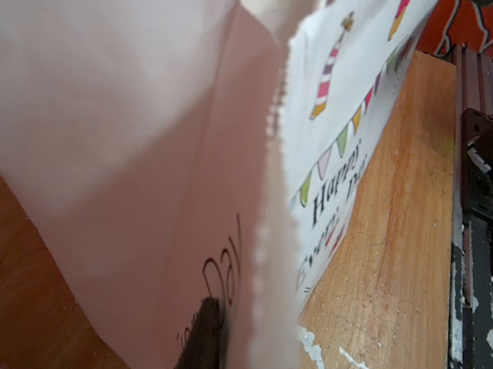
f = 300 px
How far above or below the gripper's pointing line is the bag located at <173, 88> in the wrist camera image (cm)? Answer in JSON. Count up as positive.
Answer:
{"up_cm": 6.5}
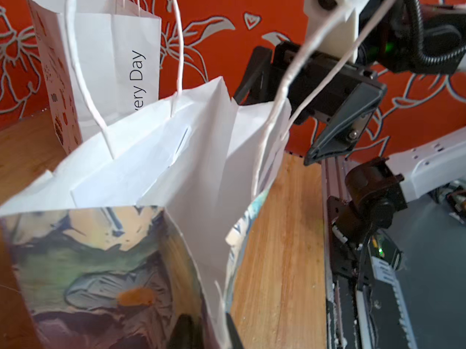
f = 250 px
How far above or below the gripper's pointing line is the bag located at <116, 29> in the wrist camera image (cm)? Answer in JSON. Use signs: + is up.
Answer:
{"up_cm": 11.3}
